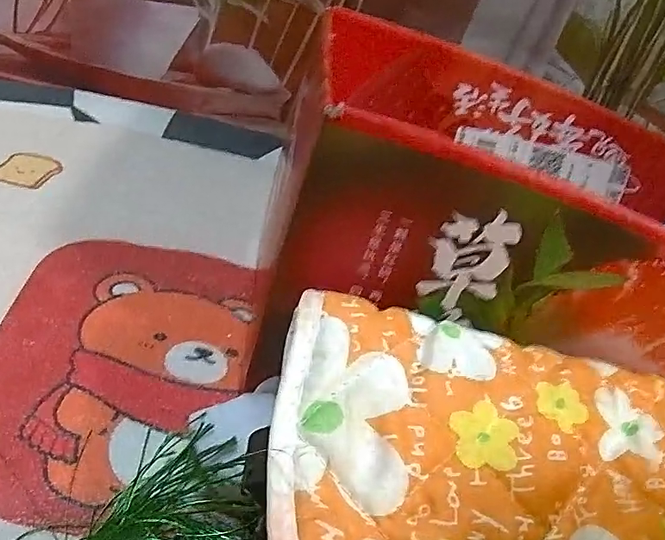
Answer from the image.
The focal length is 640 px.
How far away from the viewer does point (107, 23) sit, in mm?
593 millimetres
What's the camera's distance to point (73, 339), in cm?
25.4 centimetres
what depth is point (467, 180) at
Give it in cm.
19.3 centimetres
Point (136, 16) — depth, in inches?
23.2 inches
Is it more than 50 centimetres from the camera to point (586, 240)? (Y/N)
N
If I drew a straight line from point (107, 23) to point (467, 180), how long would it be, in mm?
533 millimetres
